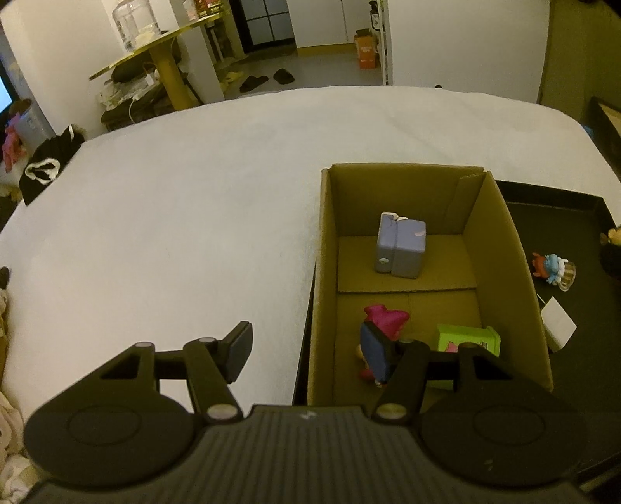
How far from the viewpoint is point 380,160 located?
0.397m

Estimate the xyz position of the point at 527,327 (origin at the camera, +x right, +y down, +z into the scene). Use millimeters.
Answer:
(151, 48, 152)

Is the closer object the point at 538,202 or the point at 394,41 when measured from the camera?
the point at 538,202

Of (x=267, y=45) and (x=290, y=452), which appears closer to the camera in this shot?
(x=290, y=452)

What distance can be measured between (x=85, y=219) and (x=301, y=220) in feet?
1.558

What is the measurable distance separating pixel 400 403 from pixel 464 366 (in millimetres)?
28

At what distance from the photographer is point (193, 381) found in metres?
0.071

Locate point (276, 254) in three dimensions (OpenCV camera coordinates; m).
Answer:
(-0.036, -0.005, 0.324)

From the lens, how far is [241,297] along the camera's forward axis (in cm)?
29.8

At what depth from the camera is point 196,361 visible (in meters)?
0.082

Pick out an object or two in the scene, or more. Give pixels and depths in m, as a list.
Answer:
- purple cube toy (402, 248): 0.236 m

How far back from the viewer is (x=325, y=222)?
211 mm

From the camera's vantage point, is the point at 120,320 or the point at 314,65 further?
the point at 314,65

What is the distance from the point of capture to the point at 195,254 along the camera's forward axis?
0.346 m

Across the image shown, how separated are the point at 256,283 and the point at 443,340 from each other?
198 millimetres

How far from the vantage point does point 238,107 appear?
0.600m

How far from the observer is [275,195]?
0.385 metres

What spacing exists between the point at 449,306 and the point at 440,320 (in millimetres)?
18
